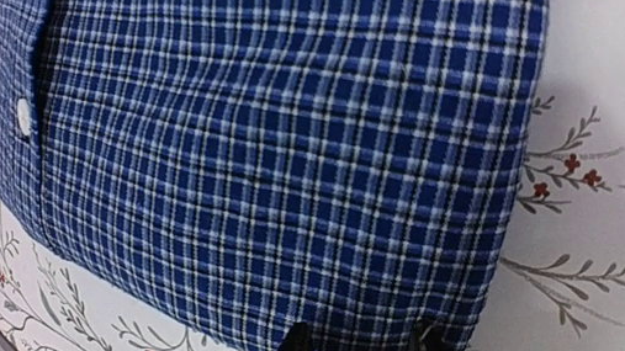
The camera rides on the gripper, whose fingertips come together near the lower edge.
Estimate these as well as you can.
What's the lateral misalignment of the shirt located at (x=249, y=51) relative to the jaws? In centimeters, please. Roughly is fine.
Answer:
left: 3
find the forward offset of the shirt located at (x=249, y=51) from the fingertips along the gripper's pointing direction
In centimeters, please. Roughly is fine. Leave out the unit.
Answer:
3
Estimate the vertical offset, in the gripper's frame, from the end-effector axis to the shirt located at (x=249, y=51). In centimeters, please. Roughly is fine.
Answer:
up: 6
